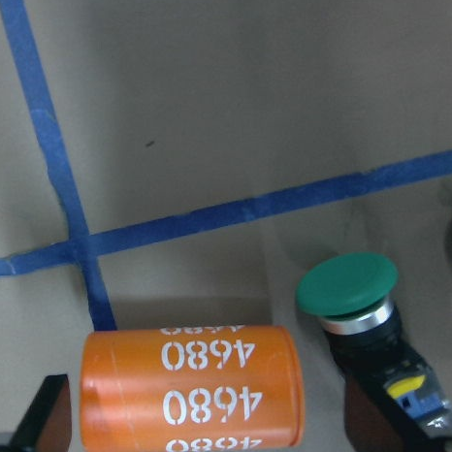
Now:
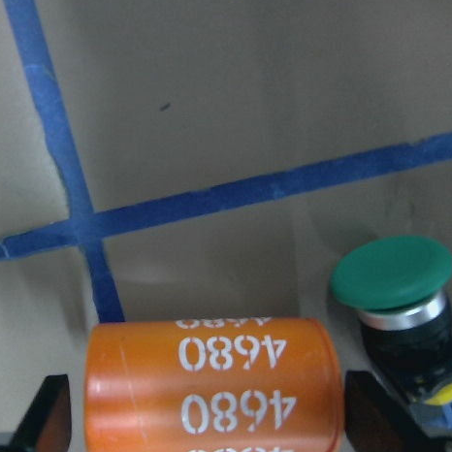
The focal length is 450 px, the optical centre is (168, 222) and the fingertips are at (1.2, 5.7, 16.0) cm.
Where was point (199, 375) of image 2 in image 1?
[179, 373]
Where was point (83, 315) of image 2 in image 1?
[80, 325]
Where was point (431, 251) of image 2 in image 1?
[378, 265]
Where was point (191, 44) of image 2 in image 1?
[172, 91]
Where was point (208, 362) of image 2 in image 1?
[186, 362]
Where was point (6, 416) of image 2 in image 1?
[10, 417]
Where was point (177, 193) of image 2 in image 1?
[161, 217]
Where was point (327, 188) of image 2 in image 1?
[291, 212]
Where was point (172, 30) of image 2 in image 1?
[155, 80]
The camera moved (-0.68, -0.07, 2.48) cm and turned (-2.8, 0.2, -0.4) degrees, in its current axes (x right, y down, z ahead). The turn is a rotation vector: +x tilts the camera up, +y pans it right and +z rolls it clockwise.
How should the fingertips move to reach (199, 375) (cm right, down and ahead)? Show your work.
In image 1: (179, 373)
Lens distortion: small
Corrected for the turn = (179, 373) rotated by (2.8, -0.2, 0.4) degrees = (176, 349)
Disparity in y = 349 - 375 = -26 px
Pixels from centre = 349 - 222 = 127 px
Depth = (focal length * move down - pixels from centre * move ahead) / disparity = (450 * (-0.07) - 127 * 2.48) / (-26) = (-31.5 - 314.96) / (-26) = -346.46 / (-26) = 13.3 cm
Right of the camera = (x - centre x) * depth / focal length = (199 - 168) * 13.3 / 450 = 0.9 cm
Down from the camera = (y - centre y) * depth / focal length = (375 - 222) * 13.3 / 450 = 4.5 cm
From the fingertips = (right, down, depth) - fingertips = (0.9, 4.5, 13.3) - (1.2, 5.7, 16.0) = (-0.3, -1.2, -2.7) cm
Would the fingertips close on that exact spot? maybe
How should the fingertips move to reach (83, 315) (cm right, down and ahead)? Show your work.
In image 1: (80, 325)
Lens distortion: small
Corrected for the turn = (80, 325) rotated by (2.8, -0.2, 0.4) degrees = (79, 302)
Disparity in y = 302 - 315 = -13 px
Pixels from centre = 302 - 222 = 80 px
Depth = (focal length * move down - pixels from centre * move ahead) / disparity = (450 * (-0.07) - 80 * 2.48) / (-13) = (-31.5 - 198.4) / (-13) = -229.9 / (-13) = 17.7 cm
Right of the camera = (x - centre x) * depth / focal length = (83 - 168) * 17.7 / 450 = -3.3 cm
Down from the camera = (y - centre y) * depth / focal length = (315 - 222) * 17.7 / 450 = 3.7 cm
From the fingertips = (right, down, depth) - fingertips = (-3.3, 3.7, 17.7) - (1.2, 5.7, 16.0) = (-4.5, -2.0, 1.7) cm
Would the fingertips close on that exact spot? no
